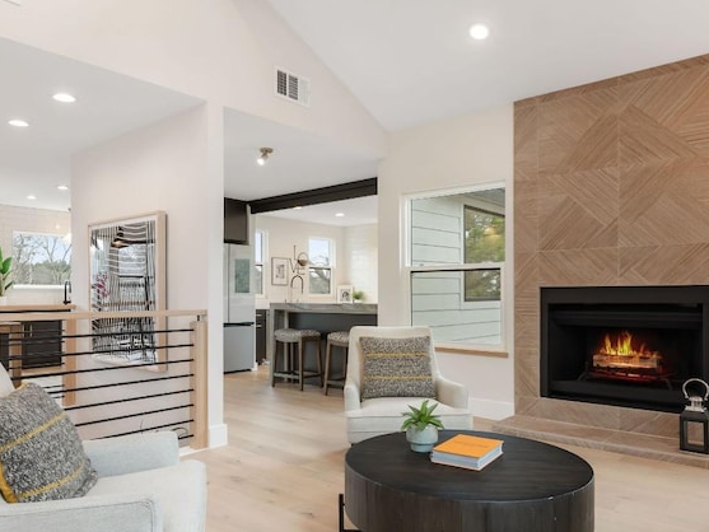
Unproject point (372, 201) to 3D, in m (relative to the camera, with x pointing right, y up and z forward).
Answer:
(0.26, 0.95, 8.42)

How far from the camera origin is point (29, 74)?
3.61 meters

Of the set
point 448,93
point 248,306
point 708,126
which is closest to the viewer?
point 708,126

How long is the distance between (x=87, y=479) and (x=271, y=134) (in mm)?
3472

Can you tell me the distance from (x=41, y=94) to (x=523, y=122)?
12.4ft

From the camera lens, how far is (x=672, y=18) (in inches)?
151

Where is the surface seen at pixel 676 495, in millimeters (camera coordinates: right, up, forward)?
(1768, -1262, 3167)

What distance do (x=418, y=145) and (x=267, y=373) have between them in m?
4.06

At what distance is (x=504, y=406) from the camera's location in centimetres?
497

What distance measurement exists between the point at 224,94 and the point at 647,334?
377cm

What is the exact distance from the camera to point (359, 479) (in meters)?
2.29

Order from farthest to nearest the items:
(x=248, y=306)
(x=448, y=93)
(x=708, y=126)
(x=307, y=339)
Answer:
(x=248, y=306)
(x=307, y=339)
(x=448, y=93)
(x=708, y=126)

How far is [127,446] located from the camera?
2.22 meters

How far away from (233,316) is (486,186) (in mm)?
4349

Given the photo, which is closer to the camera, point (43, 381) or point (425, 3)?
point (425, 3)

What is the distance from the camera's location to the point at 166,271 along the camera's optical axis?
4.49 meters

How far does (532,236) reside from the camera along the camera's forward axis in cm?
484

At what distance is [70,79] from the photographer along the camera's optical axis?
370 cm

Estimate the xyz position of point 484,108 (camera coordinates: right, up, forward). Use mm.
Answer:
(1163, 1410, 5130)

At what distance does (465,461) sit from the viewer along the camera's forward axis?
2.35 metres

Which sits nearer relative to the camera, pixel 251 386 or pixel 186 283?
pixel 186 283

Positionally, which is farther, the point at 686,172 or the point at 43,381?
the point at 43,381

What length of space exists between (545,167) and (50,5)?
3757 mm
